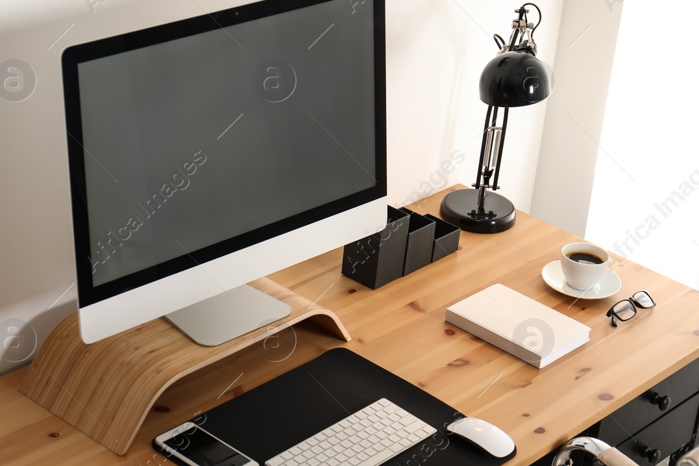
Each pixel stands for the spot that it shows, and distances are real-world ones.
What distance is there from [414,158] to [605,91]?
559mm

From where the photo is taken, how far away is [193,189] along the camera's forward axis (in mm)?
1517

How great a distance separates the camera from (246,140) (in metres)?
1.56

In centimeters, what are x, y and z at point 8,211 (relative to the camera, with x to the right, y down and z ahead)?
(-53, -3, 159)

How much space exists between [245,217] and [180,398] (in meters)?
0.31

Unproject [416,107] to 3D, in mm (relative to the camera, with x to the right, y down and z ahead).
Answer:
(153, -284, 2235)

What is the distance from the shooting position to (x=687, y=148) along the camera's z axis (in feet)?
7.61

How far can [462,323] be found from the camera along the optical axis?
1.84 m

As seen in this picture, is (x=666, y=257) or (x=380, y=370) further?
(x=666, y=257)

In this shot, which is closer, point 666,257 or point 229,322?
point 229,322

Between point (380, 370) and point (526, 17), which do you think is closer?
point (380, 370)

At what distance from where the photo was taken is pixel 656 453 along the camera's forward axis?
1900mm

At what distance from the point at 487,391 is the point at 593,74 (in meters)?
1.12

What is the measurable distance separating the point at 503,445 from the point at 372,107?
632mm

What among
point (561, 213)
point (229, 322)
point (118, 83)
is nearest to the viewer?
point (118, 83)

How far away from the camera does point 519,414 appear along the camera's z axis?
162cm

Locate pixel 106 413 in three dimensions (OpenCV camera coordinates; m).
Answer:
(-0.37, 0.27, 1.52)

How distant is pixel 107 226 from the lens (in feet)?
4.69

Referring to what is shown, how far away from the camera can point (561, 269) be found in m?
2.03

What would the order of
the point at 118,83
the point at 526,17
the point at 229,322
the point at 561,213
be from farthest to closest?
the point at 561,213
the point at 526,17
the point at 229,322
the point at 118,83

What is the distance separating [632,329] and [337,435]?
2.23 ft

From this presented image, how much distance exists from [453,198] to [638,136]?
20.3 inches

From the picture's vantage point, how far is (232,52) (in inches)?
59.0
